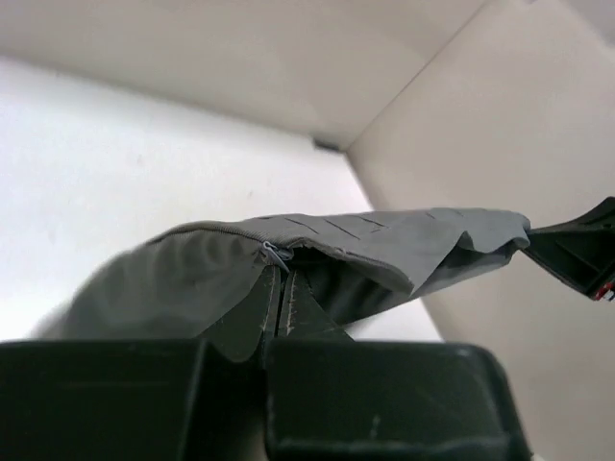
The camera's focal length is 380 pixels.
The camera is separated from the surface at [584, 353] by 68.8 centimeters.
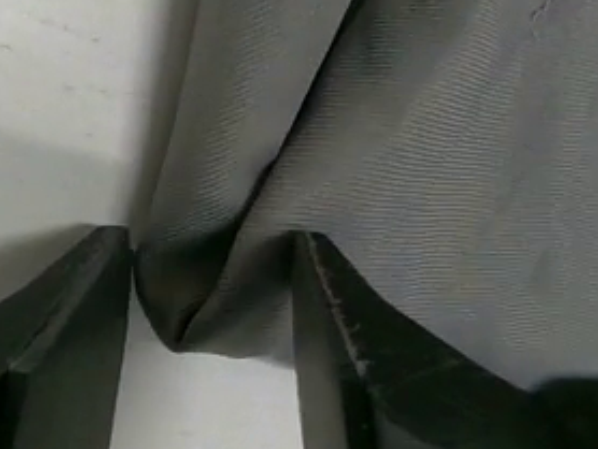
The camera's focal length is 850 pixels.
The camera is separated from the surface at [241, 138] by 13.9 centimeters.
